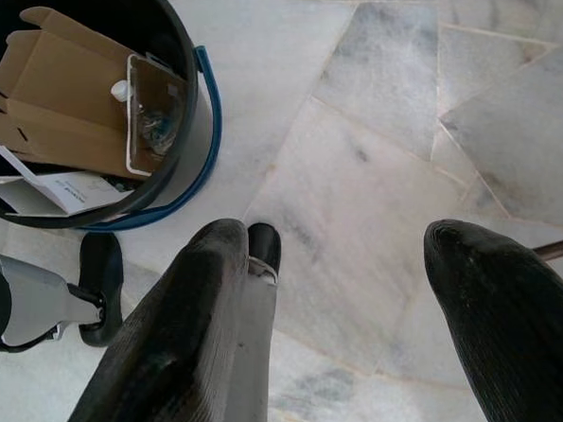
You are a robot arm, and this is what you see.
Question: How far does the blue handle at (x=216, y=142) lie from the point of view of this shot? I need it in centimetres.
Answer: 49.7 centimetres

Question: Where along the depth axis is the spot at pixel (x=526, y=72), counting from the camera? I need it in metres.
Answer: 0.645 metres

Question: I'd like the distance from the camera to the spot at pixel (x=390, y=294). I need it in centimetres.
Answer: 64.9 centimetres

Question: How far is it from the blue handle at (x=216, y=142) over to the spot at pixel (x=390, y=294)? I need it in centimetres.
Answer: 38.2 centimetres

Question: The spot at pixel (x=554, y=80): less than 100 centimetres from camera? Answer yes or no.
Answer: yes

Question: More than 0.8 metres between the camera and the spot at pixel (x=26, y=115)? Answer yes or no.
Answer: no

